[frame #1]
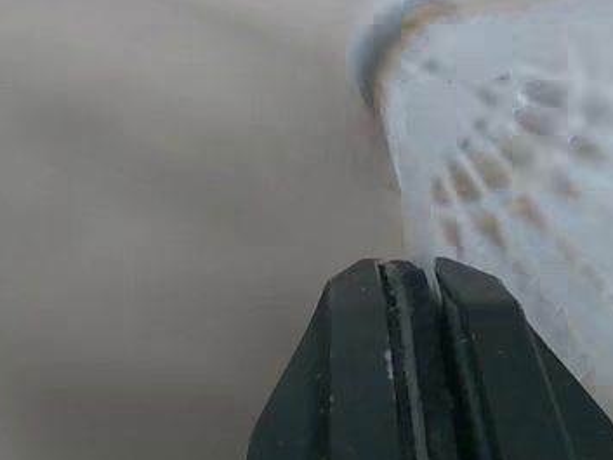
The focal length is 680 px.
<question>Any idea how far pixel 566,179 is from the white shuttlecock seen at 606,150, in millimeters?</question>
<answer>11</answer>
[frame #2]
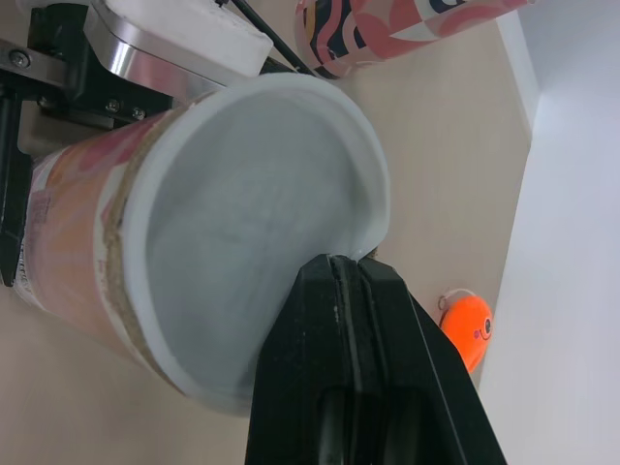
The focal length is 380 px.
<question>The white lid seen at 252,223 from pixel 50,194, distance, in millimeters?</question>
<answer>63</answer>
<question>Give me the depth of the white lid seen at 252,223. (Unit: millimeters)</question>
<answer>91</answer>
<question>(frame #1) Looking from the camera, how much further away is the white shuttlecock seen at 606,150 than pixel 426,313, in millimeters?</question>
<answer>50</answer>
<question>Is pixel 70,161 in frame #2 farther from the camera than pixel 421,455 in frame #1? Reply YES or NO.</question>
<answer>YES</answer>
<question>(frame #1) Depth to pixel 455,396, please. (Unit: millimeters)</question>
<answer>65</answer>
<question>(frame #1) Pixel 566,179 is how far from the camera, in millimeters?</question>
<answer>123</answer>
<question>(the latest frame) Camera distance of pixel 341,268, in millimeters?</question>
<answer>86</answer>
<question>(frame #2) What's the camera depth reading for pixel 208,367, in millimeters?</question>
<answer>76</answer>
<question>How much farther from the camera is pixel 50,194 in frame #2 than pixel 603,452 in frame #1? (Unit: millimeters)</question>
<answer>48</answer>
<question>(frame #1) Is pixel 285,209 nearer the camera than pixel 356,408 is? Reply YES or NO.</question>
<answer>NO</answer>
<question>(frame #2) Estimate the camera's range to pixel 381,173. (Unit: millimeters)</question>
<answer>101</answer>
